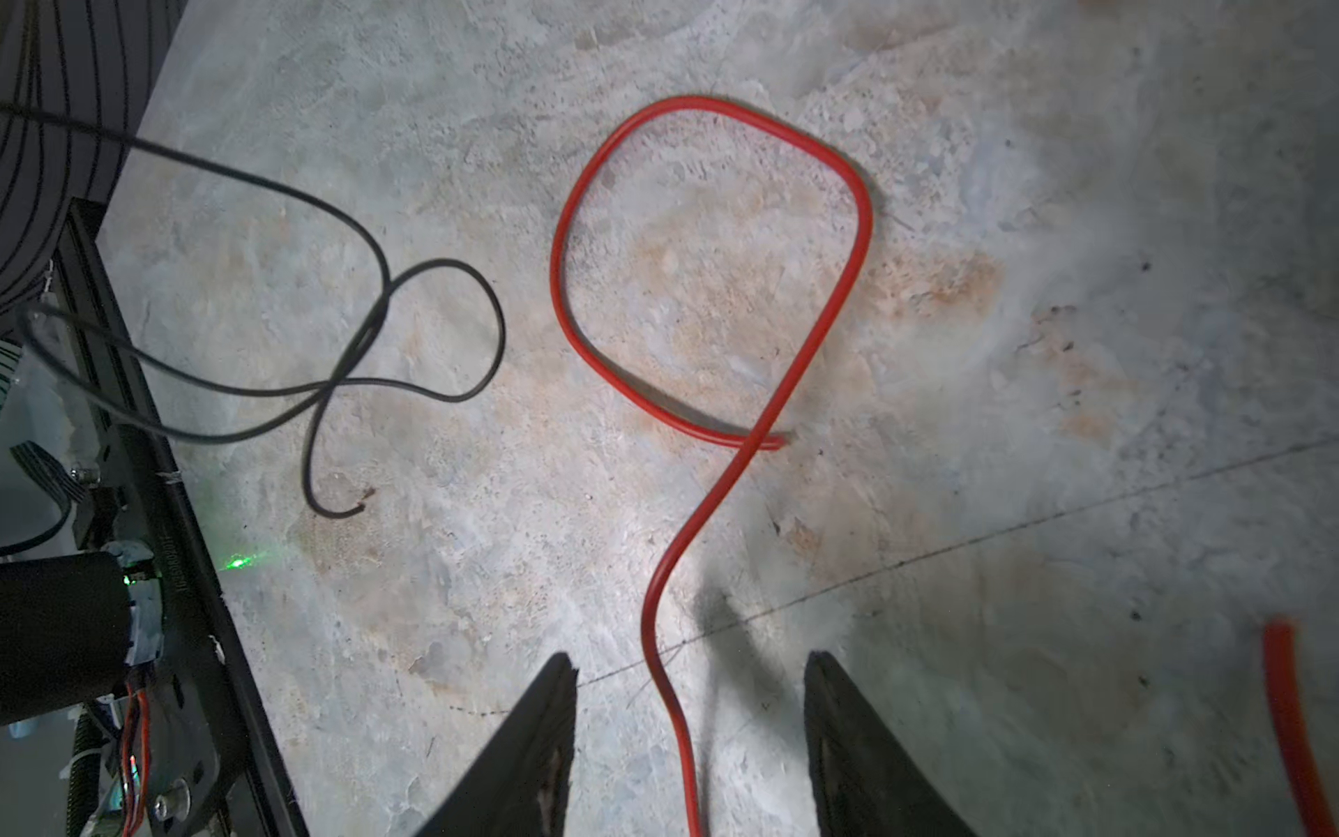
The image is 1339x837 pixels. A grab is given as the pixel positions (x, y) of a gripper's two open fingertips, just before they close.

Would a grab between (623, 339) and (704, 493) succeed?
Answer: No

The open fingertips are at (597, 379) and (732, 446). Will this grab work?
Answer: No

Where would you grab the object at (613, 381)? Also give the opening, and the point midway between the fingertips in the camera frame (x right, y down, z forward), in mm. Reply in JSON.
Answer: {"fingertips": [[607, 492], [690, 309]], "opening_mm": 52, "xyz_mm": [-9, -3, 129]}

